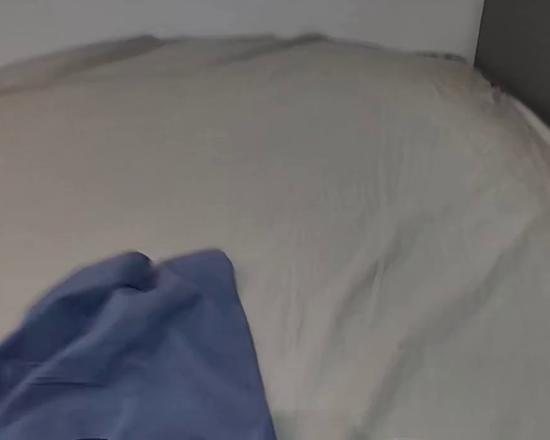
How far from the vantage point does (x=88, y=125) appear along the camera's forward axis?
0.518 metres

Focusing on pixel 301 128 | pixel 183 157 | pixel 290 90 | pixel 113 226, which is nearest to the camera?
pixel 113 226

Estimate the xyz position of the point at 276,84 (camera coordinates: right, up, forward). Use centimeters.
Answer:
(0.6, 25.5, 65.3)

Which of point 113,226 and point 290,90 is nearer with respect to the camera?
point 113,226

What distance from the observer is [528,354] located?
228mm

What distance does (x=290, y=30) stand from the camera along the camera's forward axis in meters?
1.061

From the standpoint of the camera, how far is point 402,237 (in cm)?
32.6

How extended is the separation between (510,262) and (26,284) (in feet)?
1.486

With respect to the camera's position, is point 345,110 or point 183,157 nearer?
point 183,157

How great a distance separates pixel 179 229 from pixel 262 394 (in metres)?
0.175

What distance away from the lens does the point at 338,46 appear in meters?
0.980

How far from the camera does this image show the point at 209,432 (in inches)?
7.02

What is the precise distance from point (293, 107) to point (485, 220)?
1.082ft

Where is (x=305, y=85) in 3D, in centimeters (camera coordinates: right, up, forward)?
(5.9, 25.6, 65.9)

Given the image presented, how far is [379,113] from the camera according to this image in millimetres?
566

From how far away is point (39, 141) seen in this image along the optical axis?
0.489 m

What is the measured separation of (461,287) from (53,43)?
140.1 cm

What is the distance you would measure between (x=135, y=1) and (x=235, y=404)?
122.0 centimetres

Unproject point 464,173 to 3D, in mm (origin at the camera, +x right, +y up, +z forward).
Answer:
(247, 69, 435)

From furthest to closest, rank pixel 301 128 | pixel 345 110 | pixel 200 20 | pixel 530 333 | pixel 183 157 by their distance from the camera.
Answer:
pixel 200 20 > pixel 345 110 > pixel 301 128 > pixel 183 157 > pixel 530 333

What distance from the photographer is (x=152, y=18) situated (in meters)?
1.029

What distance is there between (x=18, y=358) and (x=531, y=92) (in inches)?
41.86

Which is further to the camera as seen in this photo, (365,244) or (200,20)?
(200,20)
